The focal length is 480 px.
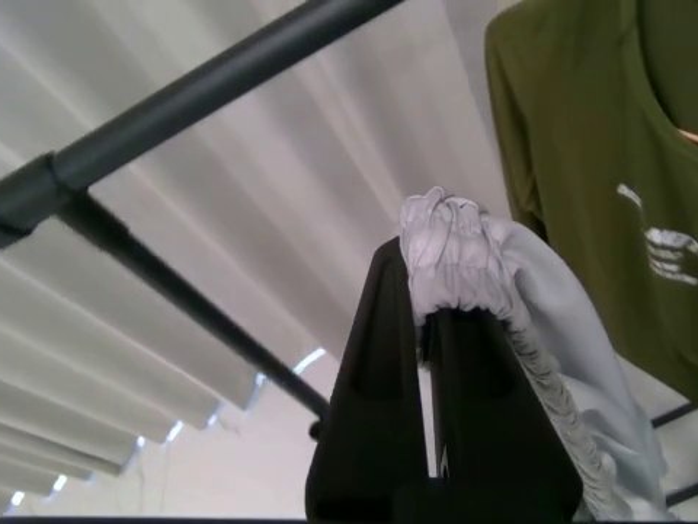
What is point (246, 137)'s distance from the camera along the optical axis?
3.233 feet

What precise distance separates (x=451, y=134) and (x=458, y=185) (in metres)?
0.151

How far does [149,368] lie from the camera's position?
1.380 meters

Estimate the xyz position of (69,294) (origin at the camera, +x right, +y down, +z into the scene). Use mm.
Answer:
(-659, 78, 1146)

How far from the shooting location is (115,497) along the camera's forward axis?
1594 millimetres

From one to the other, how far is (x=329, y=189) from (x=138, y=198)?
0.408m

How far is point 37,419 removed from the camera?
4.708 ft

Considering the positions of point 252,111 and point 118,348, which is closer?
point 252,111

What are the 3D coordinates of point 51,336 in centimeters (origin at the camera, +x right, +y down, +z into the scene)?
(-74.9, 19.0, 122.7)

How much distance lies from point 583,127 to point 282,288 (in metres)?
0.956

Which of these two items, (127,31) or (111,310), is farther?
(111,310)

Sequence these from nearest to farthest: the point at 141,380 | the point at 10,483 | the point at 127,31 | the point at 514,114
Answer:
the point at 514,114
the point at 127,31
the point at 141,380
the point at 10,483

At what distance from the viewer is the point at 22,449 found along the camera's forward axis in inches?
59.01

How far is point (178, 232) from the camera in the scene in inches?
42.86

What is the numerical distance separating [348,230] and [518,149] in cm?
71.6

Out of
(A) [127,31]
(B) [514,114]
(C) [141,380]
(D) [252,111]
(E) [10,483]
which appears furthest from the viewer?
(E) [10,483]

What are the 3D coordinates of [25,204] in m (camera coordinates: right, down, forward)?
(-0.192, -0.034, 0.290)

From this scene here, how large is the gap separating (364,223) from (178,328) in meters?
0.594

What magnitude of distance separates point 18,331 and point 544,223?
123.8cm

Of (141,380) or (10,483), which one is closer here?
(141,380)

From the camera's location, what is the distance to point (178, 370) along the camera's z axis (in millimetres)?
1377

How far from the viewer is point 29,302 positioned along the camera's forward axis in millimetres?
1146

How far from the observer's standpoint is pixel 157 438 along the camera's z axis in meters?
1.621
